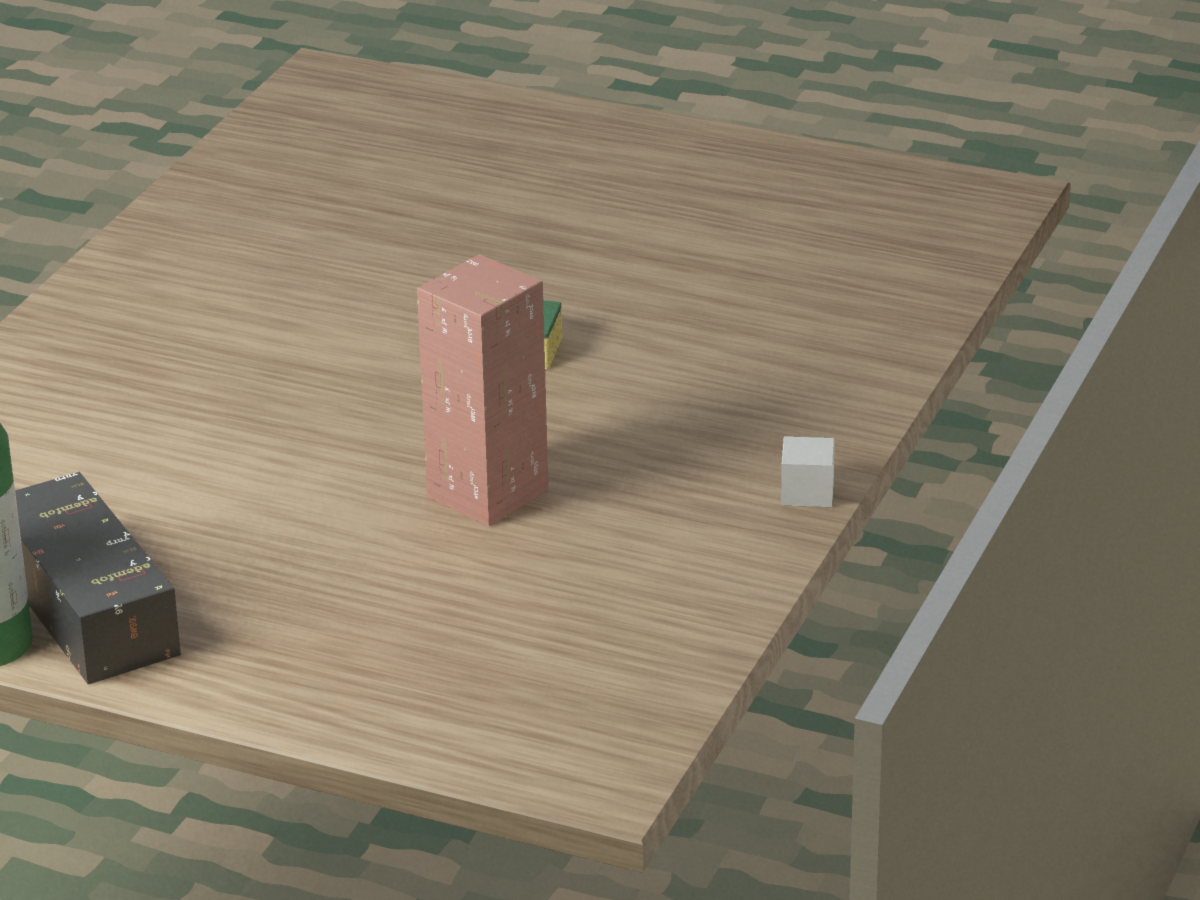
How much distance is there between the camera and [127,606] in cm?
278.7

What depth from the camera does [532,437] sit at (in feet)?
9.80

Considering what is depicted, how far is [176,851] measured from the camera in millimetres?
3781

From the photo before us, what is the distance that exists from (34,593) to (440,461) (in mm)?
356

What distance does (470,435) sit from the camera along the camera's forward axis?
9.673 ft

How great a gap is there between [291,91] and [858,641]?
93.8 cm

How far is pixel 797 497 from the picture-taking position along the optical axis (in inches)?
118.04

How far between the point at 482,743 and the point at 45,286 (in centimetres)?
82.8

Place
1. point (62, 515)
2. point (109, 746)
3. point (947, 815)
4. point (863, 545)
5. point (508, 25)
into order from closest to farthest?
point (947, 815) < point (62, 515) < point (109, 746) < point (863, 545) < point (508, 25)

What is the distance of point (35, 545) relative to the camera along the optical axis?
2.85 m

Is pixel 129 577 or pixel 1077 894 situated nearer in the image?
pixel 129 577

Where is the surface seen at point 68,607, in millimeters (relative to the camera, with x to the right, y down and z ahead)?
(-412, 122, 2791)

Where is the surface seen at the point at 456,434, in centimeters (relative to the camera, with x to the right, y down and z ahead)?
(-11.8, -1.3, 296.0)

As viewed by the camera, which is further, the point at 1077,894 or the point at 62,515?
the point at 1077,894

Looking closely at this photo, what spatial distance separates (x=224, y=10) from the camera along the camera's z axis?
18.104ft

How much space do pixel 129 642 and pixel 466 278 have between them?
0.41 m

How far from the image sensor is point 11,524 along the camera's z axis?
9.121 ft

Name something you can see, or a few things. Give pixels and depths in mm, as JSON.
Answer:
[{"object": "block", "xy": [807, 471], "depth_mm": 2984}]
